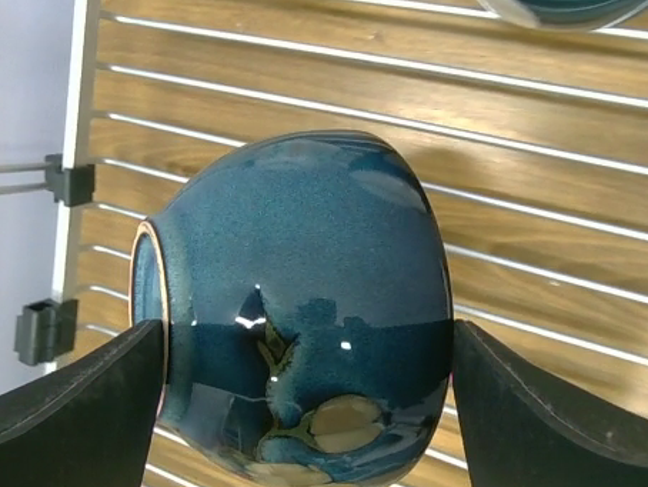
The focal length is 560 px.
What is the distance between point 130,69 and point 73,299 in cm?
13.9

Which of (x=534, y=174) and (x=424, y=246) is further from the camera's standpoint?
(x=534, y=174)

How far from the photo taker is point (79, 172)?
279 millimetres

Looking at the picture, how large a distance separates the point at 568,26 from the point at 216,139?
19.1cm

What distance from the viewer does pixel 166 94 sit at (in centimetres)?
32.9

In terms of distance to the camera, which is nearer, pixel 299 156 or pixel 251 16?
pixel 299 156

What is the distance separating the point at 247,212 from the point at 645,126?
19.6cm

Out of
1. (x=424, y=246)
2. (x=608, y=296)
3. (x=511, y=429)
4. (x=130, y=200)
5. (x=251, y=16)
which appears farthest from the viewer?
(x=130, y=200)

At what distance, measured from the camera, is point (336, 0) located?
285 millimetres

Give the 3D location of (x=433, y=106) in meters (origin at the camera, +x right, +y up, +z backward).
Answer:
(0.053, 0.067, -0.274)

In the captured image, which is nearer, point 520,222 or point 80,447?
point 80,447

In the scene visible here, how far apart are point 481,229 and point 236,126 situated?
0.14 m

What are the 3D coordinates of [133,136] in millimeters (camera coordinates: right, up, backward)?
(-115, 65, -341)

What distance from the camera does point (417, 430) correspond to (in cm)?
13.9

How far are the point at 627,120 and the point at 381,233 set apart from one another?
16.9cm

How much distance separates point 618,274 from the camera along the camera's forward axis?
0.836 ft

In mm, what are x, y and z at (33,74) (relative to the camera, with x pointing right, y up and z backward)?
(-187, 108, -363)

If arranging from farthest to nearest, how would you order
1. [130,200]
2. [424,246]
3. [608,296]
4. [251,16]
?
[130,200]
[251,16]
[608,296]
[424,246]

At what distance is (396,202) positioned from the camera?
0.14 m

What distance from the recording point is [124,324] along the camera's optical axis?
36.4 centimetres

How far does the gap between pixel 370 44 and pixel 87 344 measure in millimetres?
267

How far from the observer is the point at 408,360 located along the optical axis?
5.26 inches

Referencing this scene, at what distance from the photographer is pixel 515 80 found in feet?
0.85
